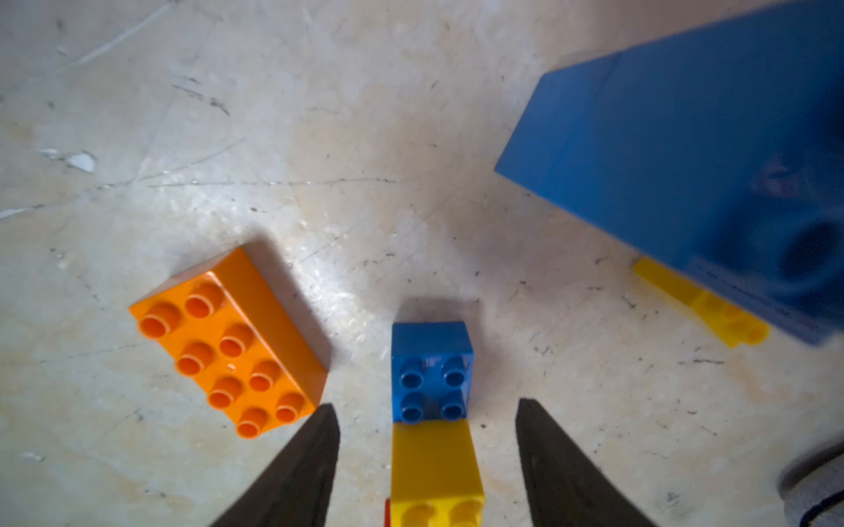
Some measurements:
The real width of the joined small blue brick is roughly 0.03 m.
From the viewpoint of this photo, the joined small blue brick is 0.11 m away.
